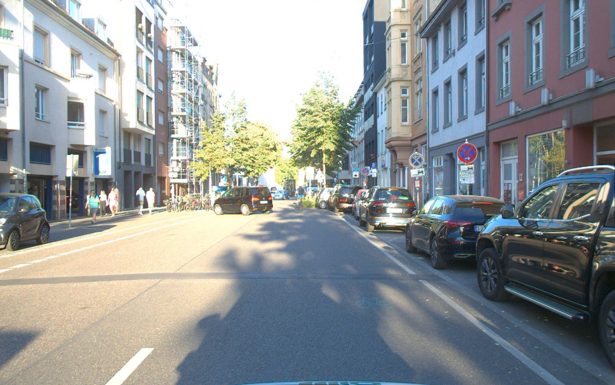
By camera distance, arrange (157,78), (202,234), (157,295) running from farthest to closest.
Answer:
1. (157,78)
2. (202,234)
3. (157,295)

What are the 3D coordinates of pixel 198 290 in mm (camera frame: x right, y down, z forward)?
(-1731, 1461, 7851)

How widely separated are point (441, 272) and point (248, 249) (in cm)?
528

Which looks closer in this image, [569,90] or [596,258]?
[596,258]

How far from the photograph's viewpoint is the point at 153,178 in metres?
45.2

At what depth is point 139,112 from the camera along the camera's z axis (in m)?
38.1

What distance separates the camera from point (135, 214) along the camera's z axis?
1361 inches

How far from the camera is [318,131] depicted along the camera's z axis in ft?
143

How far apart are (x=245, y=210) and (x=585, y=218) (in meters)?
25.7

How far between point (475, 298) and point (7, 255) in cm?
1190

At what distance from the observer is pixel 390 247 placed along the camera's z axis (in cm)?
1398

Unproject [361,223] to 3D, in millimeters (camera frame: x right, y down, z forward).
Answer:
(2075, 1384, 21877)

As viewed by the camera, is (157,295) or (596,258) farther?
(157,295)

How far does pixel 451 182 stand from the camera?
25.4 m

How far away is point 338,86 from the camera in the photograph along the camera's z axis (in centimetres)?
4353

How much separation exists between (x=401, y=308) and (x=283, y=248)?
6.74 metres

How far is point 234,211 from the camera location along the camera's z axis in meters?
30.8

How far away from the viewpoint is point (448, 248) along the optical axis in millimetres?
10019

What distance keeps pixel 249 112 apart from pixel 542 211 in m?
49.1

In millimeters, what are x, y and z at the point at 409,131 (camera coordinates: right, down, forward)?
(6231, -3568, 33355)

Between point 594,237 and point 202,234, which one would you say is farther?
point 202,234

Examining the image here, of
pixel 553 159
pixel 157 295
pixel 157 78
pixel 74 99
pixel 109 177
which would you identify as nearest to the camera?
pixel 157 295

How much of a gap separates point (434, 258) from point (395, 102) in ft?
77.8
